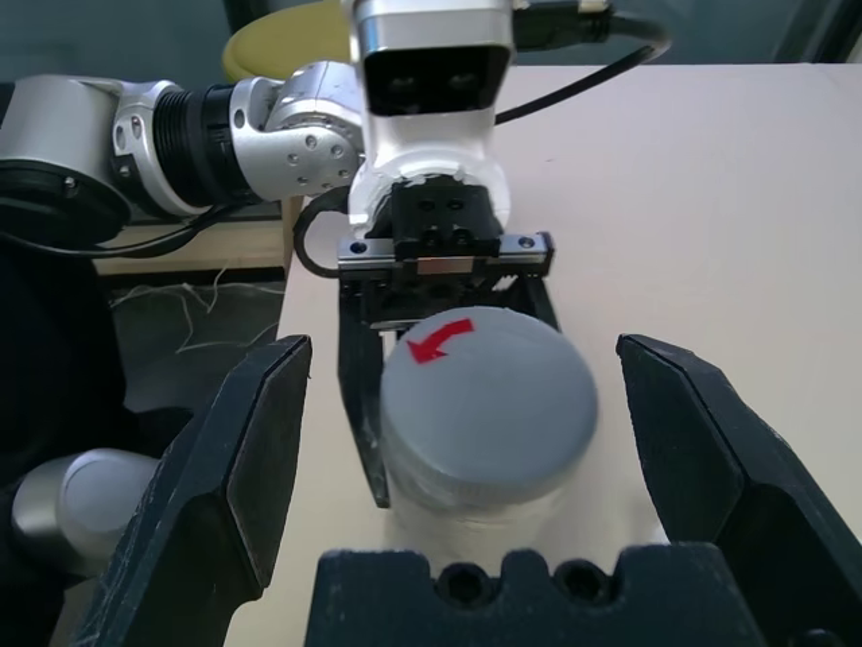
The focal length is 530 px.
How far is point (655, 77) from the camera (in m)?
0.689
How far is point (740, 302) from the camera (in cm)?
39.8
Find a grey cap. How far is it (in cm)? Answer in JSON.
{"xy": [489, 405], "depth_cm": 12.3}
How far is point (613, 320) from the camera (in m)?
0.384
